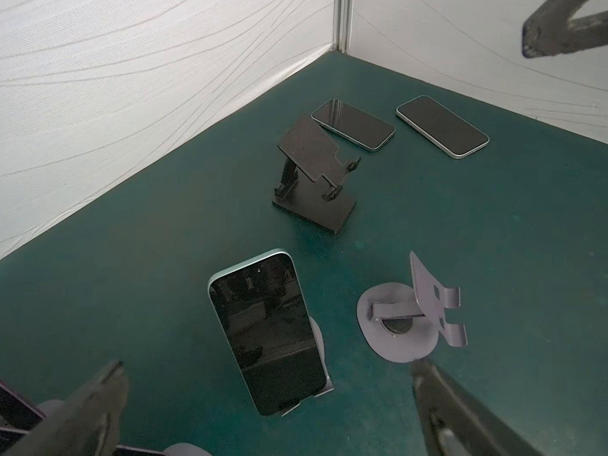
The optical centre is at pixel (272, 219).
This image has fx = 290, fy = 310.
Prompt: What is the camera-relative position of the dark phone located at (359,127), in centimeters, with the axes x right, y forward, z up?
Response: [16.4, 53.0, 14.2]

